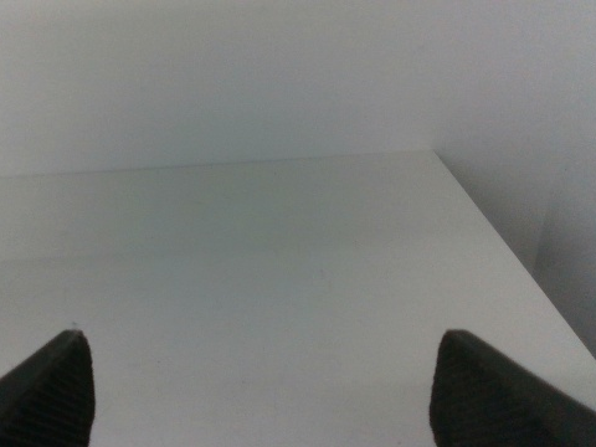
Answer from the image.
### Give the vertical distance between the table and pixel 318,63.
10.4 cm

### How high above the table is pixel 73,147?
3.1 cm

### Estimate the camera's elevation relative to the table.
25.5 cm

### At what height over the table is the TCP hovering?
16.8 cm

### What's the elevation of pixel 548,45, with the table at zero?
10.6 cm

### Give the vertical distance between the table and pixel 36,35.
15.4 cm

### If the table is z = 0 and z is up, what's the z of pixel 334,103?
5.9 cm

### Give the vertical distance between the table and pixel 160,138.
3.5 cm

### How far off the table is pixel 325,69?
9.7 cm

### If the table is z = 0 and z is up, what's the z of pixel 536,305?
0.0 cm

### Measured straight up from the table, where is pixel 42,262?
0.0 cm

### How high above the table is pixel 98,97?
8.5 cm

